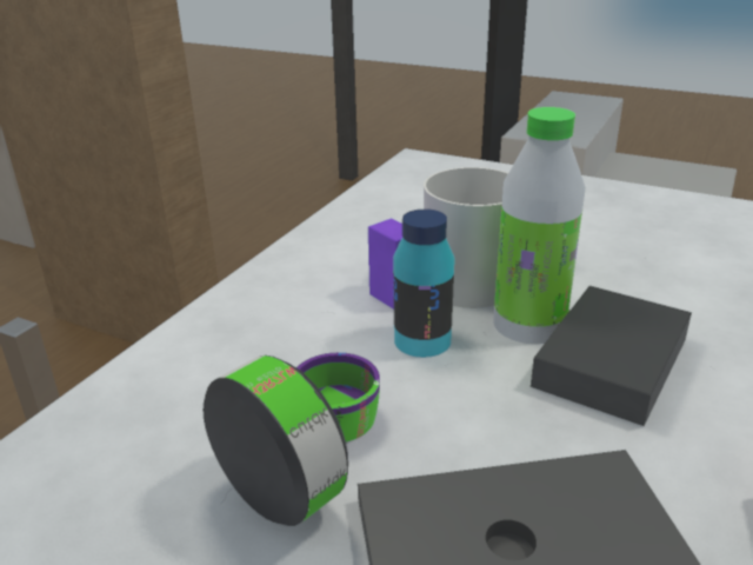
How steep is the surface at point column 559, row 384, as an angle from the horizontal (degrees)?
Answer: Approx. 90°.
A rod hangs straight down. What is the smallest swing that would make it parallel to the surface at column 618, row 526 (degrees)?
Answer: Approx. 90°.
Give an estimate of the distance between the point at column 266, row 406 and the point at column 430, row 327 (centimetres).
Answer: Approx. 18 centimetres.
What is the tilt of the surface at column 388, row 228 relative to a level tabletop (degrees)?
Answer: Approx. 1°.
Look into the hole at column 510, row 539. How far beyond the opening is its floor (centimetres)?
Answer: Approx. 1 centimetre.
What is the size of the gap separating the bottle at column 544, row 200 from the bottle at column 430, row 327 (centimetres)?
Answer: Approx. 4 centimetres.
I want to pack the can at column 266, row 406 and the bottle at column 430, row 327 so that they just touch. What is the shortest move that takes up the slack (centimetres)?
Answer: Approx. 13 centimetres.
